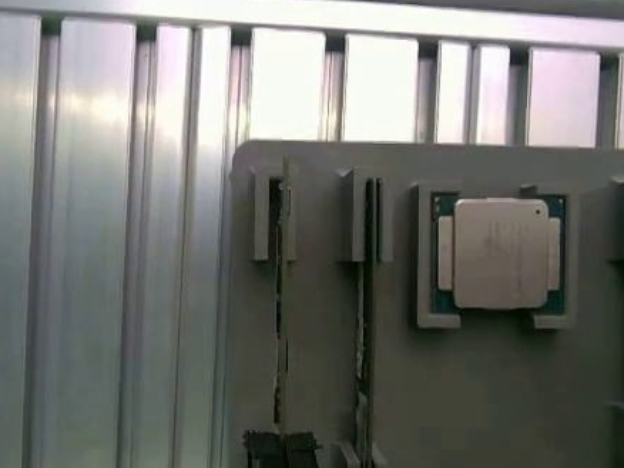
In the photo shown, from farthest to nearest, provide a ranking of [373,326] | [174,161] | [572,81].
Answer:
[572,81] > [174,161] > [373,326]

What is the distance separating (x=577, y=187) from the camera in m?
0.248

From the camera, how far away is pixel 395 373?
23.1 centimetres

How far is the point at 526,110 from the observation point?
0.836 ft

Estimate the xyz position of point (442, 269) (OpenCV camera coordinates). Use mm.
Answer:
(51, 14, 225)

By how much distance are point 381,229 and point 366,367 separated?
5.3 centimetres

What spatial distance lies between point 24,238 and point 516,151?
209 millimetres

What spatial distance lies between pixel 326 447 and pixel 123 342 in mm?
95

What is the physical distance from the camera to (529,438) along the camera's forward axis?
238mm

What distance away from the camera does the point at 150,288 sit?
23.0 cm

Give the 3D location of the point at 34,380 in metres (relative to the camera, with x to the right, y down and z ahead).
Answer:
(-0.116, 0.061, 0.222)

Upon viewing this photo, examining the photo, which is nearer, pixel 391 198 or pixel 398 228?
pixel 391 198

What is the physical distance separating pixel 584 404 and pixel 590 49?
0.154 meters

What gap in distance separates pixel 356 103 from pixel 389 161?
2.9 cm

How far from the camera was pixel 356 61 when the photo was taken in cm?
24.6

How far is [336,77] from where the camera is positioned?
0.248m

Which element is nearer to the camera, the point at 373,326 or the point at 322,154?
the point at 373,326

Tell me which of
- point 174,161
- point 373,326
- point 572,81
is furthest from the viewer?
point 572,81

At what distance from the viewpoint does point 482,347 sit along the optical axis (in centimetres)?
23.7

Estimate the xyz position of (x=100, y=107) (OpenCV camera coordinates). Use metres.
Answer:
(-0.089, -0.053, 0.231)

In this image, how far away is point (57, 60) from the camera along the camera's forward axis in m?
0.232

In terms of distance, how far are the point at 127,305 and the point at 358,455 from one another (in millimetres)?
113

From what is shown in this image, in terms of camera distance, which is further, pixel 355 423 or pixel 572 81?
pixel 572 81
